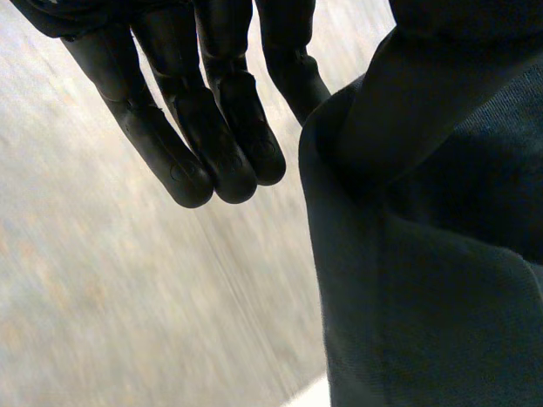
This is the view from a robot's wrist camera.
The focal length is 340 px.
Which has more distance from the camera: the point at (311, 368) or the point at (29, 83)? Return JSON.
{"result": "point at (311, 368)"}
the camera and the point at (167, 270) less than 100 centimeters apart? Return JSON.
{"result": true}
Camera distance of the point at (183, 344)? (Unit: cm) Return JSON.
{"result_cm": 69.1}
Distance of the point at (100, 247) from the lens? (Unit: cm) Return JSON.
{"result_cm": 66.8}
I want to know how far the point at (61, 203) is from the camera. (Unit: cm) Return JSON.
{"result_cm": 65.7}
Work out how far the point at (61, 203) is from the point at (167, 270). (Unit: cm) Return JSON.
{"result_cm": 24.1}
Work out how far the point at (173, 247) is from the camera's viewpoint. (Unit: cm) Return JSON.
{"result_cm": 71.3}
